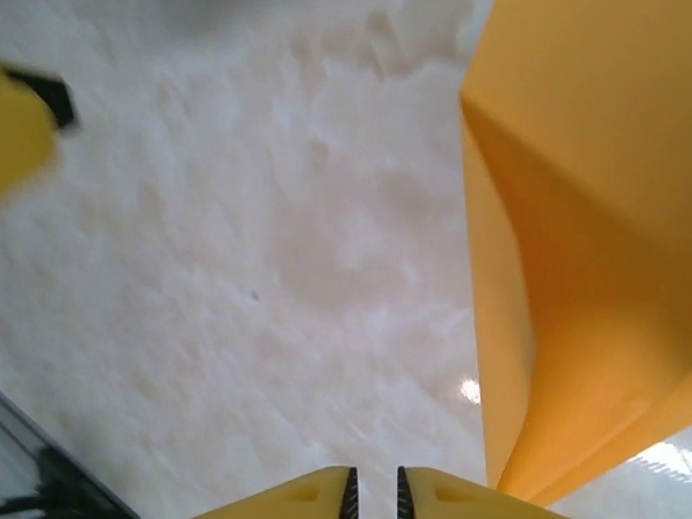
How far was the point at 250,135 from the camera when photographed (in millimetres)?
228

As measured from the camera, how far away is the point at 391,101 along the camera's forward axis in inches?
7.02

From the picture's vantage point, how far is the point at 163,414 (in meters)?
0.31

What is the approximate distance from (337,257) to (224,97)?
0.297ft

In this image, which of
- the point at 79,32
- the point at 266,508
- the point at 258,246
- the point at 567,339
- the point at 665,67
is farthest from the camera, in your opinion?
the point at 79,32

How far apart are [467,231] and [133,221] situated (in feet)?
0.69

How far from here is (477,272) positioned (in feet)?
0.54

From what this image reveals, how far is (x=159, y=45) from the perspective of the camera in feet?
0.87

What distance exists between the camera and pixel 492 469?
167mm

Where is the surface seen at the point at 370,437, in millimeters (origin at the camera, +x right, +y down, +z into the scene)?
(10, 68, 203)

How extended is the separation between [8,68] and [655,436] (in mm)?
202

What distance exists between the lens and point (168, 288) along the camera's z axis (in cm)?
28.8

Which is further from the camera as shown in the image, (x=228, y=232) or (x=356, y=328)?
(x=228, y=232)

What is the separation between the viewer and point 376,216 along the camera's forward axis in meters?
0.19

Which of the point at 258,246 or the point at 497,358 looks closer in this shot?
the point at 497,358

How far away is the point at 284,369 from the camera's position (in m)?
0.23

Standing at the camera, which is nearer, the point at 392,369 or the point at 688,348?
the point at 688,348

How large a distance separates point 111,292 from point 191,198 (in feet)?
0.37

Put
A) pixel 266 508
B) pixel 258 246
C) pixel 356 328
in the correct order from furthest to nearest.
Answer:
pixel 258 246, pixel 356 328, pixel 266 508

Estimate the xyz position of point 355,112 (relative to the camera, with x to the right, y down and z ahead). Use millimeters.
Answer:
(4, -51, 189)

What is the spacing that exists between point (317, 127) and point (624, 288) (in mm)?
120

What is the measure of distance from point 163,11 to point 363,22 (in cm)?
12.5

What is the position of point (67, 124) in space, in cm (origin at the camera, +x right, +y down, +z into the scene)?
(-8.2, -4.0, 16.5)
